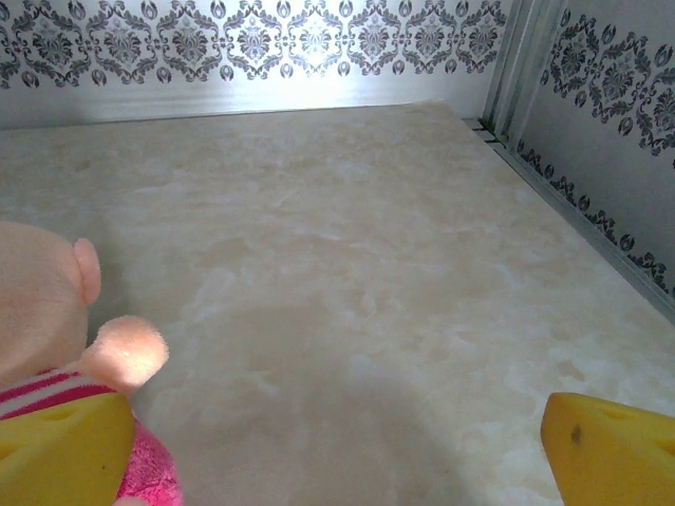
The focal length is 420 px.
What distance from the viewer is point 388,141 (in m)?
0.403

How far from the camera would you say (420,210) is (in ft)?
1.047

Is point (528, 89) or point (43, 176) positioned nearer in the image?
point (43, 176)

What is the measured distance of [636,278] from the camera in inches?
13.18

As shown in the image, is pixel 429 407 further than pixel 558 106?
No

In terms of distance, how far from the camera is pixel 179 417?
190 mm

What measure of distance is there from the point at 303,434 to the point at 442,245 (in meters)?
0.161

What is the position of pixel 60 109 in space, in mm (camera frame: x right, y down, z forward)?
(-271, -141, 404)

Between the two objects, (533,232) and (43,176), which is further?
(43,176)

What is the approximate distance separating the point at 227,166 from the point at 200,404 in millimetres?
222

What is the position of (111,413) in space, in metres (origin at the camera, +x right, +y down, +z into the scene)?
(-0.047, 0.033, 0.085)

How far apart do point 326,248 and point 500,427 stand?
149 millimetres

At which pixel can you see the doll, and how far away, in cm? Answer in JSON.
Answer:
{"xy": [41, 306], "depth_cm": 15.4}

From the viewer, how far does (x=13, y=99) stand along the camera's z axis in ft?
1.282

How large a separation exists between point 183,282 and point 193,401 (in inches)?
3.25

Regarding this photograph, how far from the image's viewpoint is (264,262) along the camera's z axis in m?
0.270

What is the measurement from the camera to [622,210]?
35.8 cm

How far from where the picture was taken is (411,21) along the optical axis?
41.7 cm
